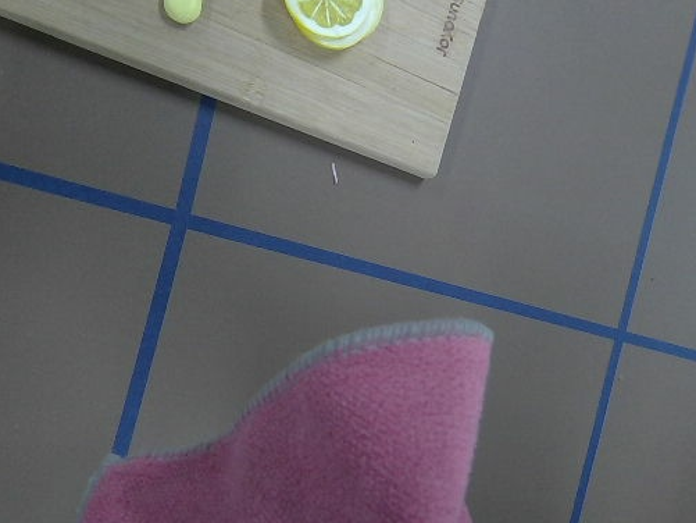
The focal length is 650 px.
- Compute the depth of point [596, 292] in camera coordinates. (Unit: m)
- Around 0.557 m.
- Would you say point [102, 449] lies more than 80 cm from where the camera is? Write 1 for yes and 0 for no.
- 0
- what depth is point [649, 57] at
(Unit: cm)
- It's 56.5 cm away.
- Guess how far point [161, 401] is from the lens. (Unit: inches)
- That's 16.8 in.
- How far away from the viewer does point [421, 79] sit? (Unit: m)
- Somewhere near 0.469 m.
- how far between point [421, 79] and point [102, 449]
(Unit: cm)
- That's roughly 33.2 cm.
